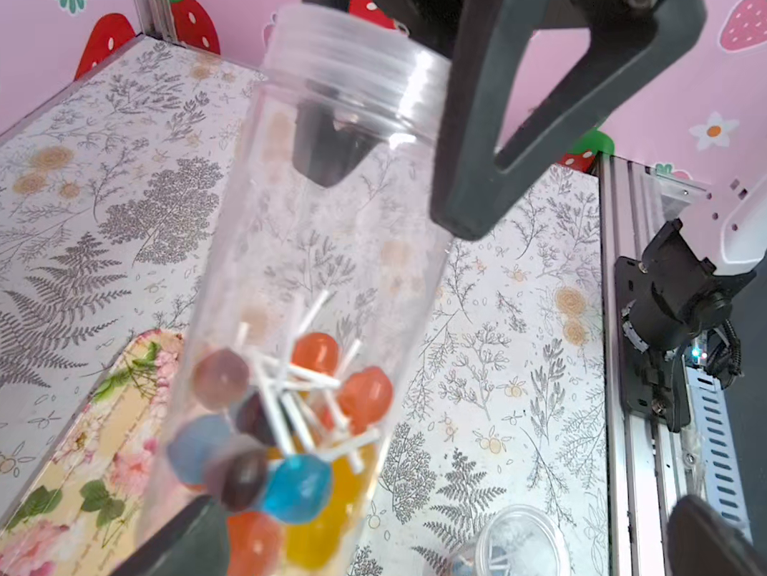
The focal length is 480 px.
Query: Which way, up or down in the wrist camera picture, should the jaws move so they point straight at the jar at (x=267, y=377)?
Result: up
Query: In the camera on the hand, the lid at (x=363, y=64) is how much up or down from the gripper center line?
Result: 74 mm up
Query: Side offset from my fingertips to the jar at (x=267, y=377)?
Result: 41 mm to the left
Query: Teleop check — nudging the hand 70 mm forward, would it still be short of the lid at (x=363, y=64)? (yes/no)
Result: no
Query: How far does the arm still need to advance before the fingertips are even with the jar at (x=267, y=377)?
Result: 20 mm
